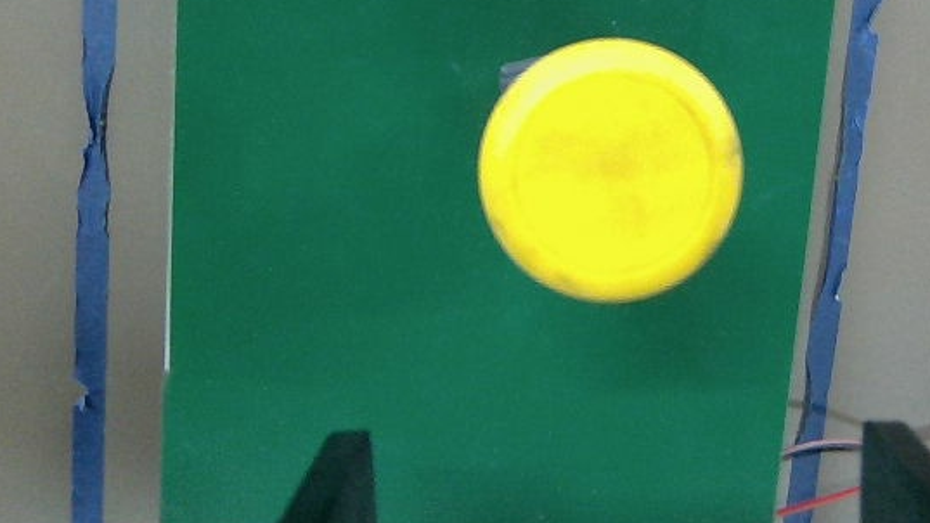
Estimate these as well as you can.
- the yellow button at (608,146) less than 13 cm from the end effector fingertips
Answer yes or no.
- Yes
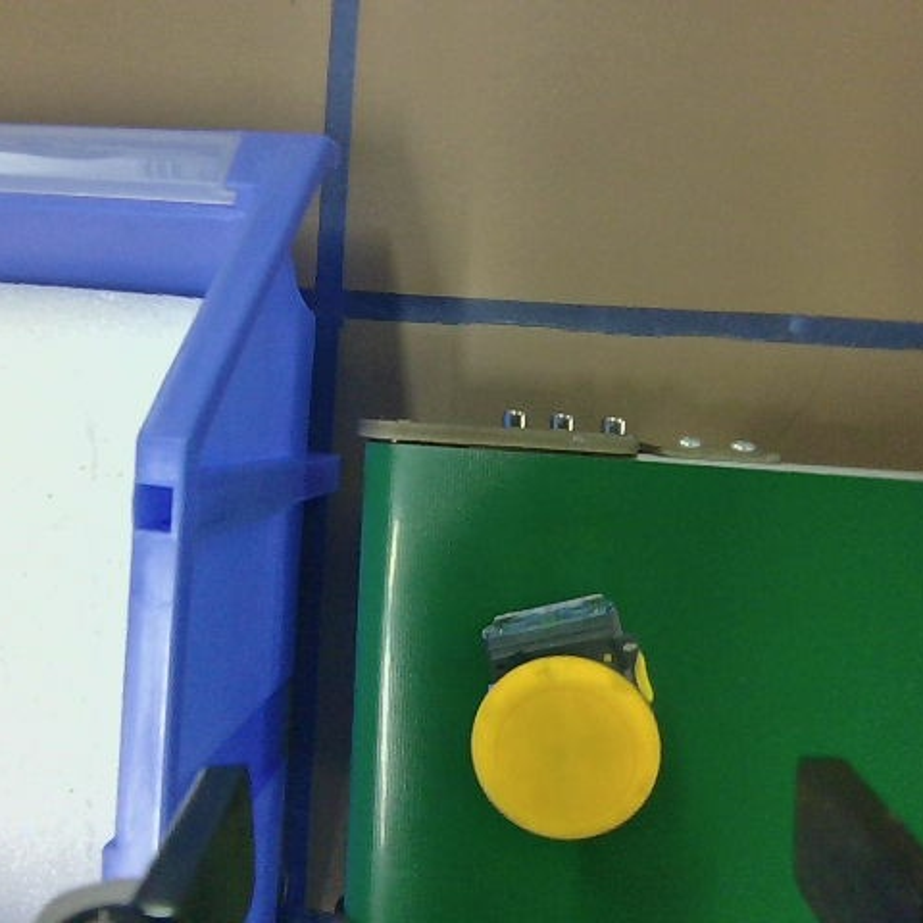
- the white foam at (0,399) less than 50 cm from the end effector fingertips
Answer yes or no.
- Yes
